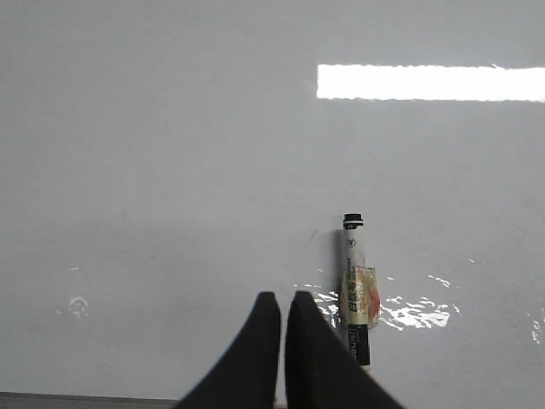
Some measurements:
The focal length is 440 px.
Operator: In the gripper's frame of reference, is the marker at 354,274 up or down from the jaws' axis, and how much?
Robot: It's 3.7 in down.
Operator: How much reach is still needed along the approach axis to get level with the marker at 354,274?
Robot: That'd be 7.2 in.
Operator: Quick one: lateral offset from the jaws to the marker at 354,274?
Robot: 2.1 in right, roughly.
